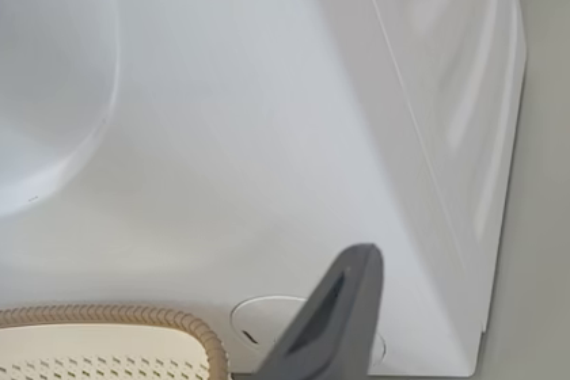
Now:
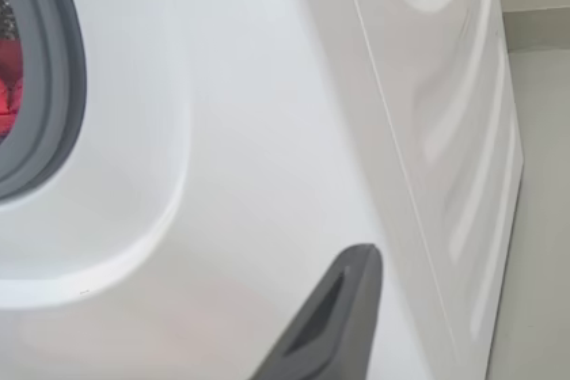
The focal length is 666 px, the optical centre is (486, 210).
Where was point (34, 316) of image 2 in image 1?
out of view
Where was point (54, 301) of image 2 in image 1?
[3, 212]
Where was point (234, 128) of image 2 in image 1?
out of view
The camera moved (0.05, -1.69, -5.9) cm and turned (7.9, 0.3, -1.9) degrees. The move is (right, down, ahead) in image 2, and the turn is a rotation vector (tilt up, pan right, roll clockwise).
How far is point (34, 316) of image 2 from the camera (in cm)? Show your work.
Match in image 1: out of view, so can't triangulate
Depth by eye ≈ 47.5 cm
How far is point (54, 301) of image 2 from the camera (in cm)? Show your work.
Match in image 1: (3, 212)
Lens distortion: small
Corrected for the turn = (3, 212) rotated by (-7.9, -0.3, 1.9) degrees = (-8, 288)
Parallax in x = -8 − 54 = -62 px
Pixels from centre = -8 − 486 = -494 px
Depth = (focal length × move right − pixels from centre × move ahead) ÷ parallax = (666 × 0.05 − (-494) × (-5.9)) ÷ (-62) = (33.3 − 2914.6) ÷ (-62) = -2881.3 ÷ (-62) = 46.5 cm
